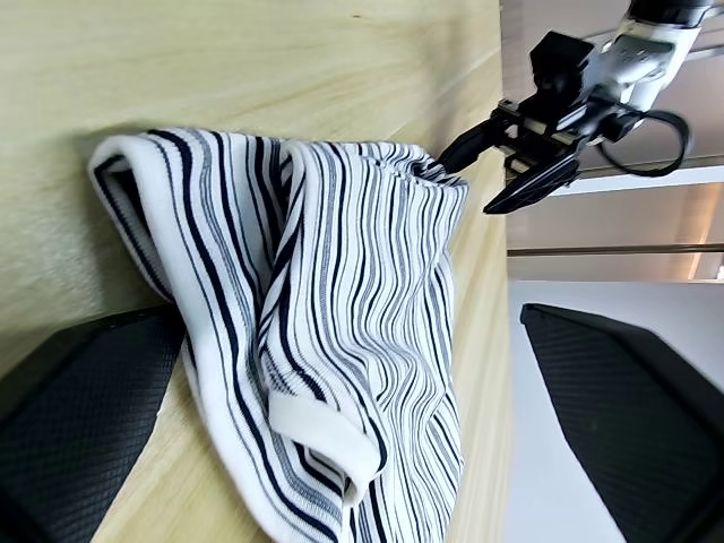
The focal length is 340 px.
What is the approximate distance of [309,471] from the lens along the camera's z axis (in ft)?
0.387

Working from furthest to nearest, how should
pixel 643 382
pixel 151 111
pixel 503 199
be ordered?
pixel 503 199 → pixel 151 111 → pixel 643 382

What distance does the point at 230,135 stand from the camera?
0.100 meters

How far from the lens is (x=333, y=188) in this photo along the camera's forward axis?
5.14 inches

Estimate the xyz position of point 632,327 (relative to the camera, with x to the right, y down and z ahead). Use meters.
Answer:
(0.052, 0.007, 0.065)

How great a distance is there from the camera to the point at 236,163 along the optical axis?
10.2 cm

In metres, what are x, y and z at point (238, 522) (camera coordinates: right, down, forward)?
(-0.040, 0.077, 0.114)

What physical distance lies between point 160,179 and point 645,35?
396mm

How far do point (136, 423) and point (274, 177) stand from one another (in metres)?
0.080

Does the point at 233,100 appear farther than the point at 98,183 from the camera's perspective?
Yes

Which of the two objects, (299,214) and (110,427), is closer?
(110,427)

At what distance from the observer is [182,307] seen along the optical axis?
8.8cm

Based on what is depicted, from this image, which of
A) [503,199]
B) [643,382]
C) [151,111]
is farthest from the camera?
[503,199]

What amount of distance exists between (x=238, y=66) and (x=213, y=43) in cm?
1.0

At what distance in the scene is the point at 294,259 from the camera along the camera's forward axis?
113 millimetres

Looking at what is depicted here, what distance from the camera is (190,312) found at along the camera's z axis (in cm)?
8.8

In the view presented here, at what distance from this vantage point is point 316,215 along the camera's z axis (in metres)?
0.122

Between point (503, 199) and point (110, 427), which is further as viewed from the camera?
point (503, 199)

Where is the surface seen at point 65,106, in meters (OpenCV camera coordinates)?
(-0.064, -0.040, 0.074)

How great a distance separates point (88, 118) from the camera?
0.257ft

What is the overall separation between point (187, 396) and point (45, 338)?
0.123 ft

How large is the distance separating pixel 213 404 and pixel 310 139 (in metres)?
0.110

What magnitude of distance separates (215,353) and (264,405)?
2.5 cm
